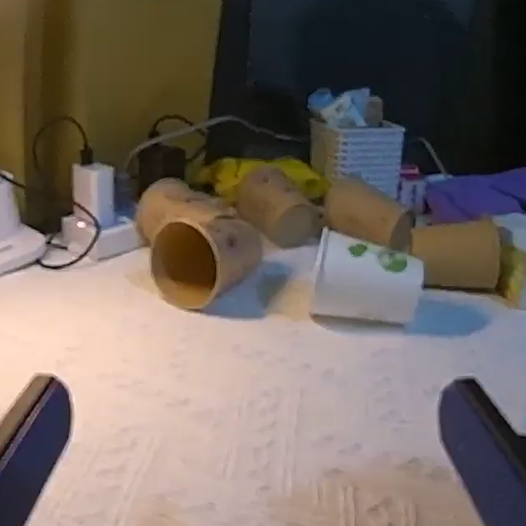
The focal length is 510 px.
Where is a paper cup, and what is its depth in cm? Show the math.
Location: (362, 279)
Edges: (315, 271), (421, 289)
Apparent size = √((421 − 315)² + (289 − 271)²) = 108 px
Actual size ≈ 8.2 cm
Distance from the camera = focal length × actual size / apparent size = 510 × 8.2 / 108 = 38.7 cm
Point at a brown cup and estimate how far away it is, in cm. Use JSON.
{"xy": [220, 256], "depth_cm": 39.0}
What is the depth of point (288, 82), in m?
0.718
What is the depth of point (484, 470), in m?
0.087
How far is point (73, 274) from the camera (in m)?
0.457
